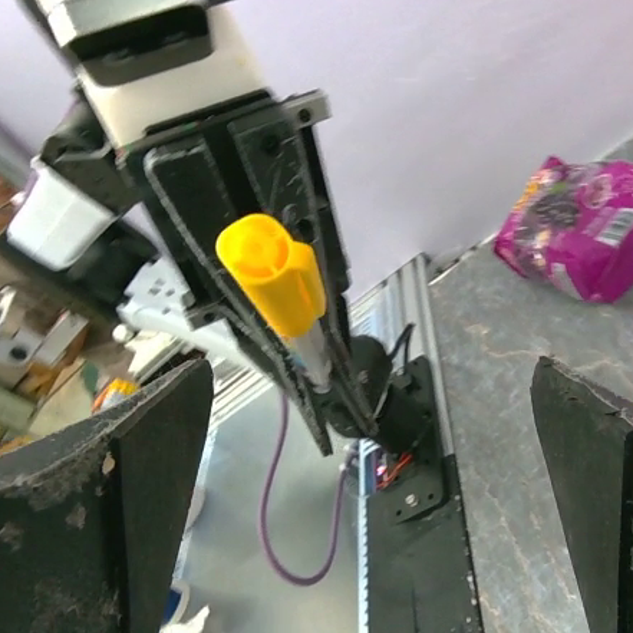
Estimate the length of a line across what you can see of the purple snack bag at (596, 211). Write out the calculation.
Actual size ≈ 13.5 cm
Edge pixels: (555, 285), (623, 163)
Size in the image = √((623 - 555)² + (285 - 163)²) = 140 px
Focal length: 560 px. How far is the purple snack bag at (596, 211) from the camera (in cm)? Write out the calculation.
Distance from the camera = focal length × actual size / size in the image = 560 × 13.5 / 140 = 54.0 cm
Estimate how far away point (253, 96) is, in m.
0.207
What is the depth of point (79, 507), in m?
0.079
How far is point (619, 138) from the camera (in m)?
0.738
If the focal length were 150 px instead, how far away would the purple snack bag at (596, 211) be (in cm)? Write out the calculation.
Distance from the camera = focal length × actual size / size in the image = 150 × 13.5 / 140 = 14.5 cm
